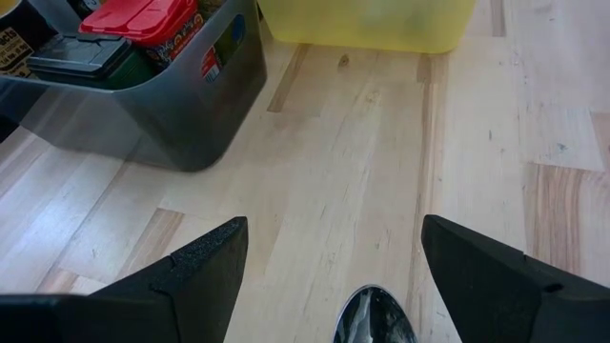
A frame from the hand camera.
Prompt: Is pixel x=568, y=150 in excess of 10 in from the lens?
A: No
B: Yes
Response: A: No

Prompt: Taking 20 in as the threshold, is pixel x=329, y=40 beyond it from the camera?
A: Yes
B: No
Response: B: No

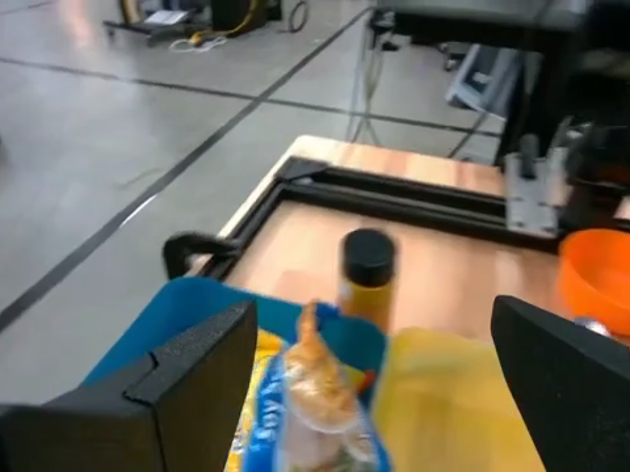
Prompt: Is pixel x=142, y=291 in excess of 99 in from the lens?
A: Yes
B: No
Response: B: No

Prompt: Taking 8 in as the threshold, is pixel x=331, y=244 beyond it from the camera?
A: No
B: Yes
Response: B: Yes

